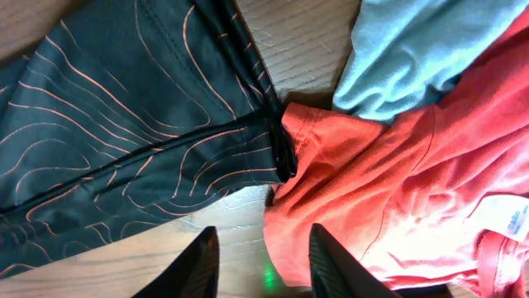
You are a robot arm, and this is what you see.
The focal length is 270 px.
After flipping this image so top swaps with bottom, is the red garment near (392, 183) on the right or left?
Right.

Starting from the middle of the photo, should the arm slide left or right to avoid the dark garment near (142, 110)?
Right.

